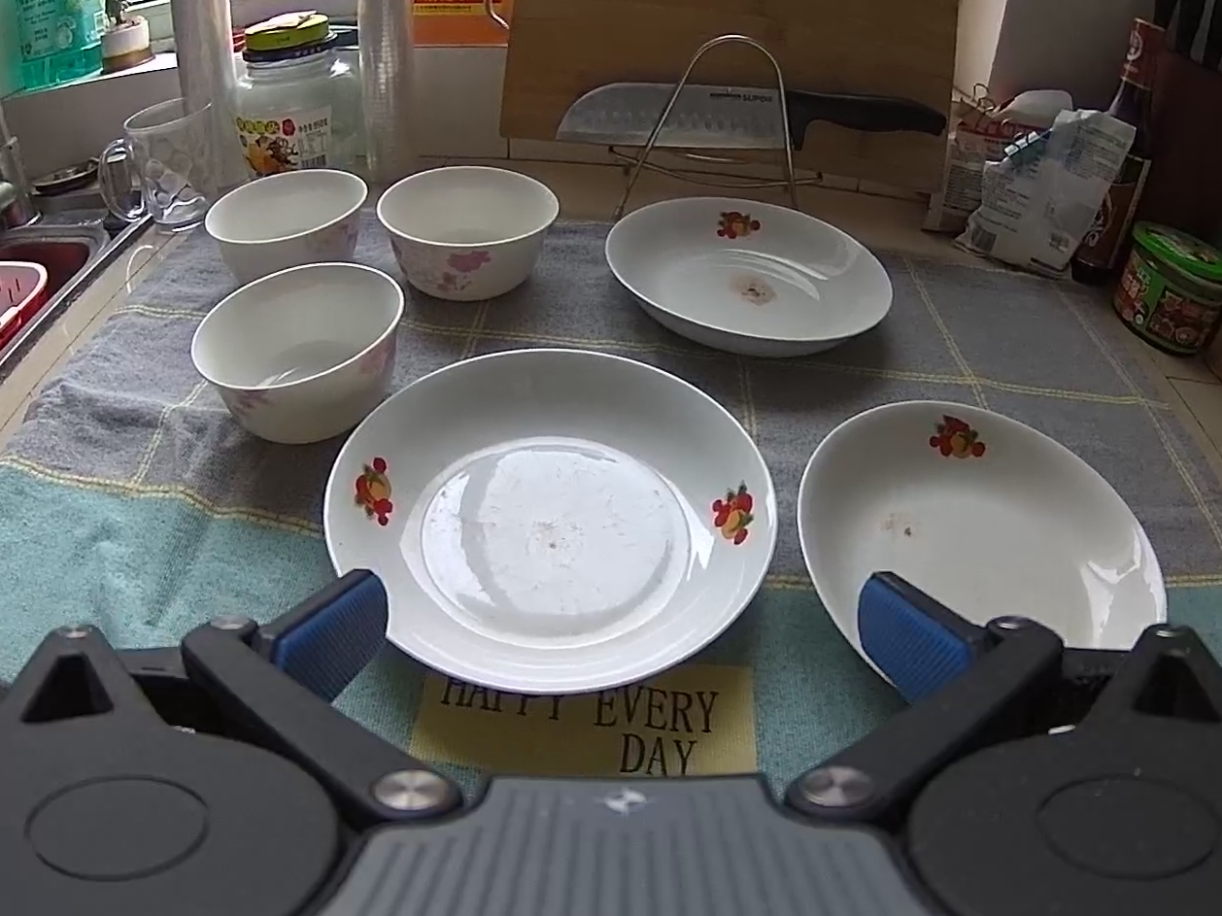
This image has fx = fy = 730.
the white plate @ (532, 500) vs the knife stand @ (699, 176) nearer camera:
white plate
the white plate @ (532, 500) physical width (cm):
17
